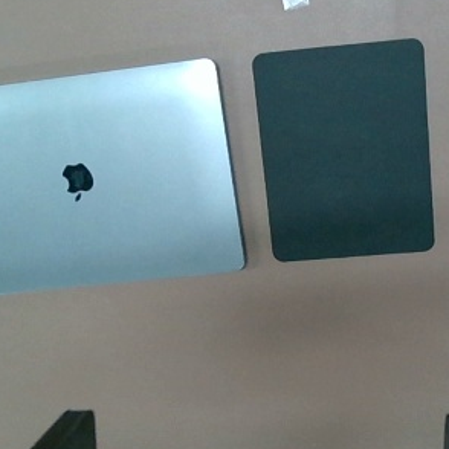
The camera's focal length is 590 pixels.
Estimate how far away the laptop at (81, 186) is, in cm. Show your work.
Physical span ~ 20.9 cm
Endpoints: (67, 76), (95, 282)
Apparent span = sqrt((95 - 67)**2 + (282 - 76)**2) = 208 px
Distance from the camera = focal length * physical span / apparent span = 590 * 20.9 / 208 = 59.3 cm
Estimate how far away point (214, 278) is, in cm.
61.4
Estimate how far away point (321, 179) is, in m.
0.59
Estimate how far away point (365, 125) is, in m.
0.57
